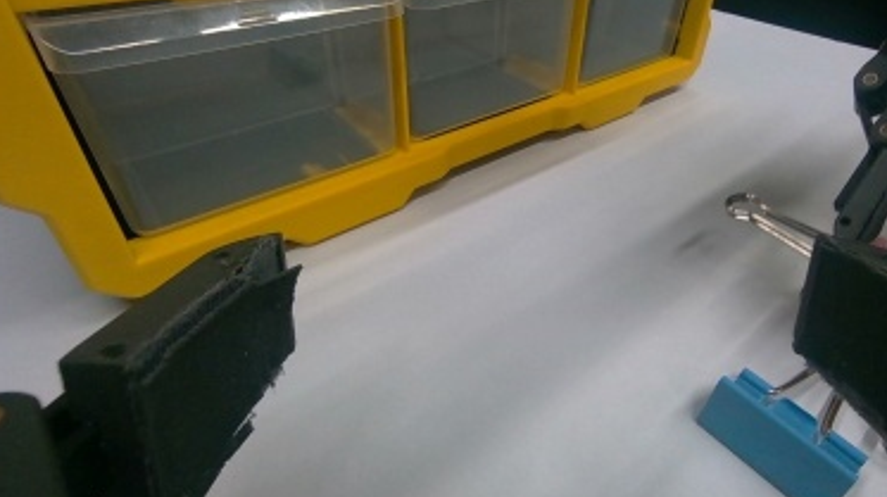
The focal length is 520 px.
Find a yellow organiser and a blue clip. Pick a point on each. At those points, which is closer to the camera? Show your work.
Yellow organiser: at (246, 82), depth ~ 18.9 cm
Blue clip: at (764, 426), depth ~ 15.4 cm
Depths: 15.4 < 18.9
Closer to the camera: blue clip
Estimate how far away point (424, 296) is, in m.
0.214
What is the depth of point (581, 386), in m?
0.183
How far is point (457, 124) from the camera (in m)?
0.275
